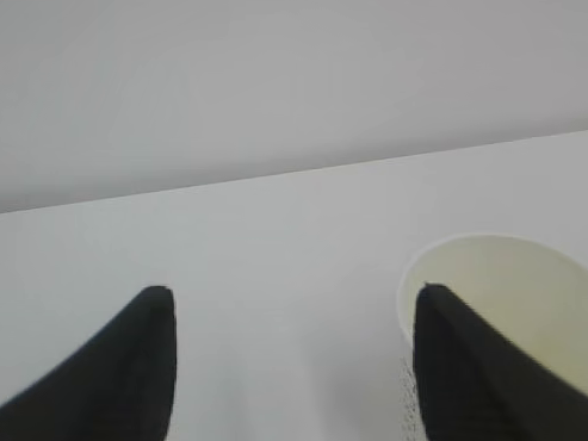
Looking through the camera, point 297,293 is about 40 cm away.
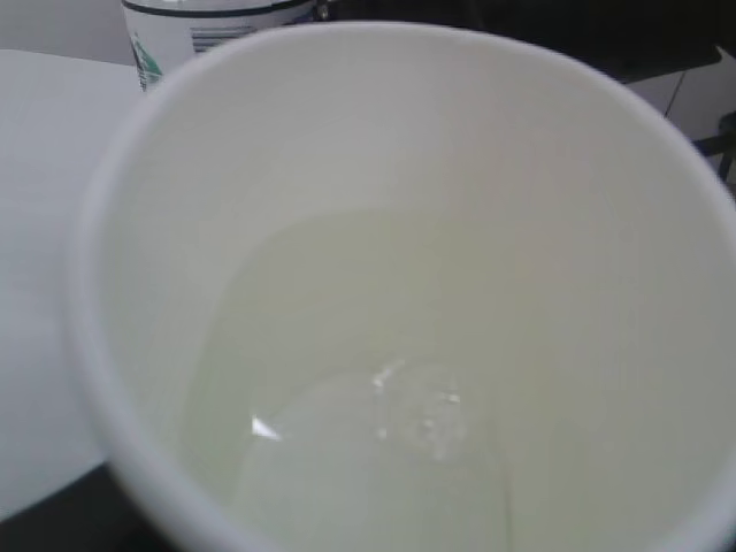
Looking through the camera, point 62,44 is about 55 cm away.
